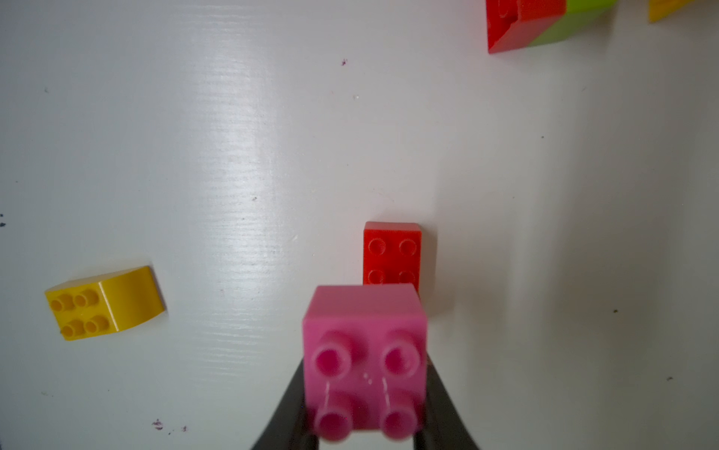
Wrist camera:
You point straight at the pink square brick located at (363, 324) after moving 0 millimeters left and 38 millimeters up.
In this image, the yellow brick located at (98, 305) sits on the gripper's left.
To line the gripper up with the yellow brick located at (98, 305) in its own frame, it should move 159 millimeters left and 21 millimeters down.
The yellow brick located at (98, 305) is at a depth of 150 millimeters.
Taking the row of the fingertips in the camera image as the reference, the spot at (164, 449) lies below it.
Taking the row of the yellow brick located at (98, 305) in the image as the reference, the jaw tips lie below it.
